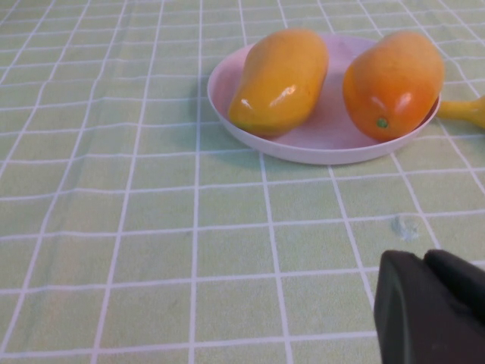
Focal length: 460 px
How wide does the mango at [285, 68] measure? Around 0.06 m
